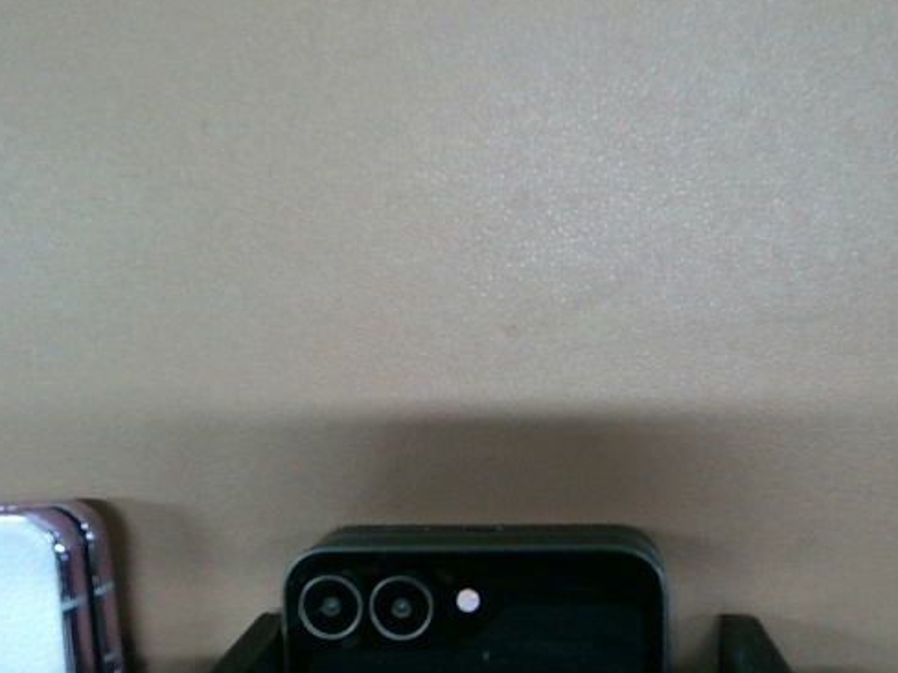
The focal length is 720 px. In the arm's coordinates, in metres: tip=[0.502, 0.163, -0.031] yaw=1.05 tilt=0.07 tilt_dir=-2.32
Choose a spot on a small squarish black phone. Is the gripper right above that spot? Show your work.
Small squarish black phone: pixel (477, 659)
Spot straight below the gripper: (509, 632)
Error right in the image ~ 0.001 m
Error up in the image ~ 0.013 m (measured parallel to the ground, though from here the point appears below the landing spot)
Image right, in the arm's axes = (cos(yaw), sin(yaw)) = (cos(1.05), sin(1.05)) = (0.498, 0.867)
Image up, in the arm's axes = (-sin(yaw), cos(yaw)) = (-0.867, 0.498)
Move = error right * image right + error up * image up = 0.001 * (0.498, 0.867) + 0.013 * (-0.867, 0.498) = (-0.011, 0.007) m
Target = tip + move = (0.502, 0.163) + (-0.011, 0.007) = (0.491, 0.170) m
Length of the move = sqrt((-0.011)**2 + 0.007**2) = 0.013 m
Lined up (within 0.02 m)? 0.013 < 0.02, so yes
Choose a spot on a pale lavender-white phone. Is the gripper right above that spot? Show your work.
Pale lavender-white phone: pixel (24, 622)
Spot straight below the gripper: (509, 632)
Error right in the image ~ -0.084 m
Error up in the image ~ 0.018 m
Image right, in the arm's axes = (cos(yaw), sin(yaw)) = (cos(1.05), sin(1.05)) = (0.498, 0.867)
Image up, in the arm's axes = (-sin(yaw), cos(yaw)) = (-0.867, 0.498)
Move = error right * image right + error up * image up = -0.084 * (0.498, 0.867) + 0.018 * (-0.867, 0.498) = (-0.057, -0.064) m
Target = tip + move = (0.502, 0.163) + (-0.057, -0.064) = (0.445, 0.099) m
Length of the move = sqrt((-0.057)**2 + (-0.064)**2) = 0.086 m
Lined up (within 0.02 m)? 0.086 >= 0.02, so no
